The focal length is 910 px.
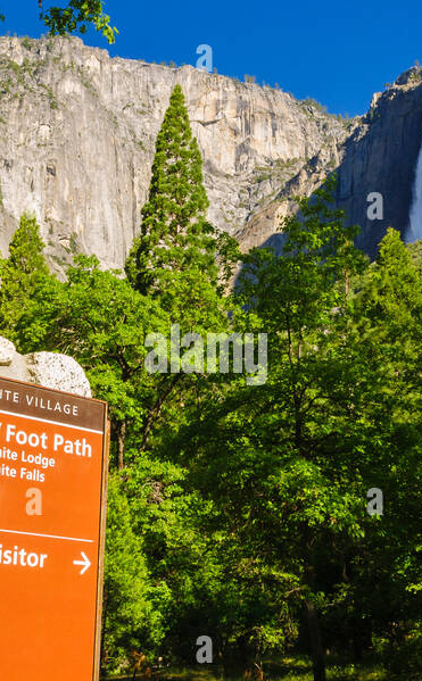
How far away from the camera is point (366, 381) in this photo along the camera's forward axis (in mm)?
18879

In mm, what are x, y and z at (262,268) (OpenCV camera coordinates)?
(1126, -1547, 20273)

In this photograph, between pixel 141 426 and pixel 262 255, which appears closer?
pixel 262 255

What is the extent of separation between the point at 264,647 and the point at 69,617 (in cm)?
2368

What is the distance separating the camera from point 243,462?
698 inches

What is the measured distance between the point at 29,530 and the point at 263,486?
14426 millimetres

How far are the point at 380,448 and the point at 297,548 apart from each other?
9.69 feet

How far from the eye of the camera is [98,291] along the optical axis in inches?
1022

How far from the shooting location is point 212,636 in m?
27.8

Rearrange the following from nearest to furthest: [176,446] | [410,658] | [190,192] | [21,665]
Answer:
[21,665] < [176,446] < [410,658] < [190,192]

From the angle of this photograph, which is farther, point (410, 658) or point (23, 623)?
point (410, 658)

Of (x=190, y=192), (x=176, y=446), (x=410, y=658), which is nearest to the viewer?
(x=176, y=446)

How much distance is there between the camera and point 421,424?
1985cm

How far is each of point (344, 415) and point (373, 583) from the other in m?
7.79

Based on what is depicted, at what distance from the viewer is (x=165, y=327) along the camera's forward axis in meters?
26.4

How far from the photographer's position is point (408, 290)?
1920 inches

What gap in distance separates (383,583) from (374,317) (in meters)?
20.2

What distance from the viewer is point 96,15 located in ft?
31.3

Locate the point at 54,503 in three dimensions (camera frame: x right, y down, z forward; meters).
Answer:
(-0.64, 0.67, 3.68)

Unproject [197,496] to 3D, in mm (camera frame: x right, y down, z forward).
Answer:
(-346, 3972, 22937)

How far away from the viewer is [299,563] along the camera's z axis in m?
19.9

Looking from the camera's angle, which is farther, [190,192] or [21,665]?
[190,192]

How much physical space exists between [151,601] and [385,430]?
23.2 feet
